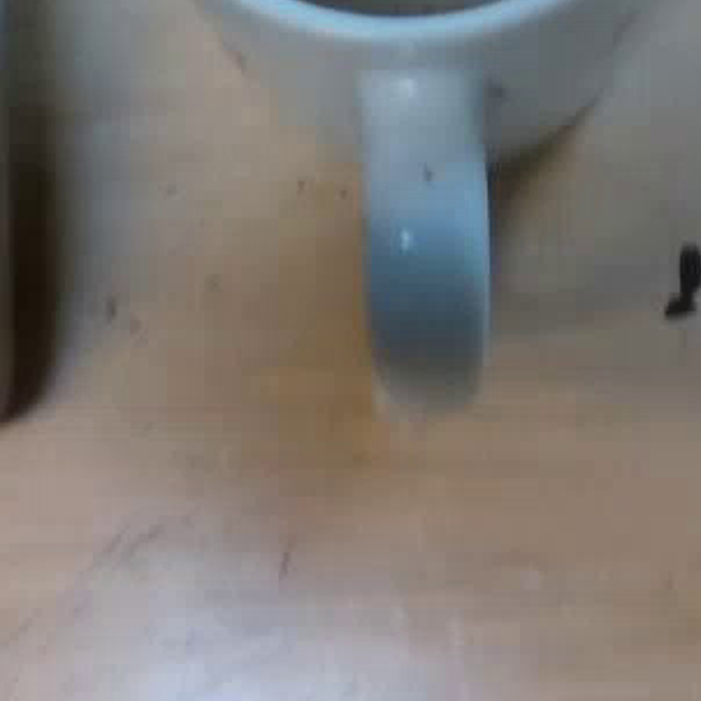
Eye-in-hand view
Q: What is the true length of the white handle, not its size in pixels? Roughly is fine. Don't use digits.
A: five centimetres
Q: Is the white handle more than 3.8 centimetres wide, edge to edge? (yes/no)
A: no
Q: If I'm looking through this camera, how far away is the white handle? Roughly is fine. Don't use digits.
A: eighteen centimetres
